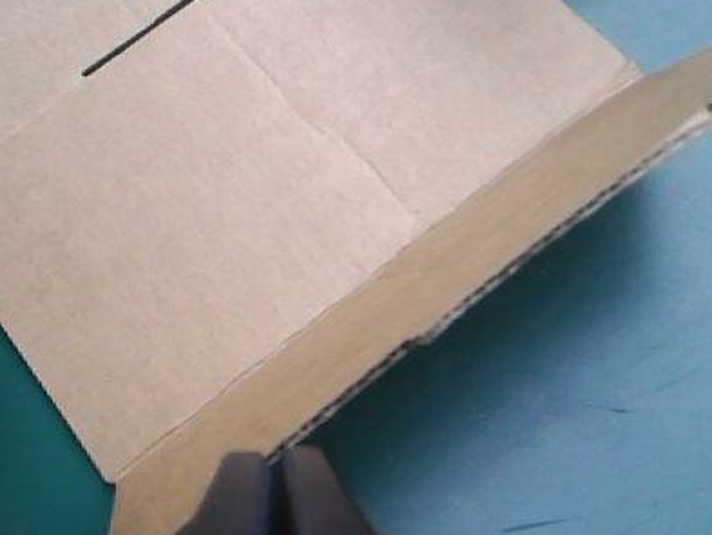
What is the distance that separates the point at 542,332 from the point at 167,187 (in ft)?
0.338

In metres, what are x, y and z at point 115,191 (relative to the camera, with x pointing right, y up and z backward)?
(-0.065, 0.021, -0.236)

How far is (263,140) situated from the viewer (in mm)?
241

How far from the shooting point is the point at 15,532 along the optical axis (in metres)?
0.205

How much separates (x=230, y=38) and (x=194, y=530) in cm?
18.7

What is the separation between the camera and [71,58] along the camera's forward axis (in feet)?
0.827

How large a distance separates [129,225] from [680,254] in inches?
5.43

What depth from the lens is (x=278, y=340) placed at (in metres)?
0.220

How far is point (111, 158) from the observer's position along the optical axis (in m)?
0.240

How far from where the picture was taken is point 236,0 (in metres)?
0.257

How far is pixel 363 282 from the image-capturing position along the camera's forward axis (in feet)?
0.741

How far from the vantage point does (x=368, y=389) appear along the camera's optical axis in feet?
0.713

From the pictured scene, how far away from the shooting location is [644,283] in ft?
0.739

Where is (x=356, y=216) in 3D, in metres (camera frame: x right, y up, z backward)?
(0.000, 0.013, -0.233)

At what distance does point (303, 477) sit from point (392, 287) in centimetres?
9.6

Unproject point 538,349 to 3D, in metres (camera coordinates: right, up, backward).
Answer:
(0.043, -0.020, -0.220)

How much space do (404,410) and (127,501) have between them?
0.222 ft

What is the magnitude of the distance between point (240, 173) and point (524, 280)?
3.08 inches
